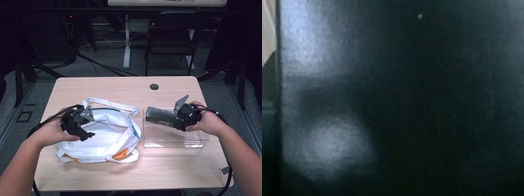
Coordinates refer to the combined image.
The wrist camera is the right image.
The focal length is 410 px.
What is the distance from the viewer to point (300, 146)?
0.229 feet

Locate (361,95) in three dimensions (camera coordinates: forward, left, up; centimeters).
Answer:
(7.0, 0.5, 0.1)

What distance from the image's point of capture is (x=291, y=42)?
0.070 meters

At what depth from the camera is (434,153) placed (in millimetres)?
71

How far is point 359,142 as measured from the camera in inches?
2.76

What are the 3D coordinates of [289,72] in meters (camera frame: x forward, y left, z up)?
(0.069, 0.018, 0.004)

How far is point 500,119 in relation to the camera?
7.1 cm

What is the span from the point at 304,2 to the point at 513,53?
0.123 ft

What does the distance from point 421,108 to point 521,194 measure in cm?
2.2

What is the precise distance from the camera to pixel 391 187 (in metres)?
0.070

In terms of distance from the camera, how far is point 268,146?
75 millimetres

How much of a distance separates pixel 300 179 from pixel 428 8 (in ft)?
0.119

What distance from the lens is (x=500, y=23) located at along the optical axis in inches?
2.81

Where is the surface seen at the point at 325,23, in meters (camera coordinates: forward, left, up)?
(0.070, 0.012, 0.013)

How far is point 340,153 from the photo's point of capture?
7.0 centimetres
